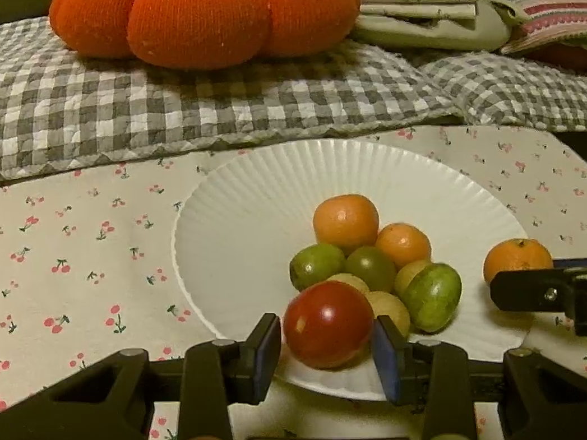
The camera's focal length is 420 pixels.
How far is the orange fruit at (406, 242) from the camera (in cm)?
25.6
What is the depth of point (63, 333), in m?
0.196
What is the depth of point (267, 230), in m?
0.260
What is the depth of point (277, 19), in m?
0.345
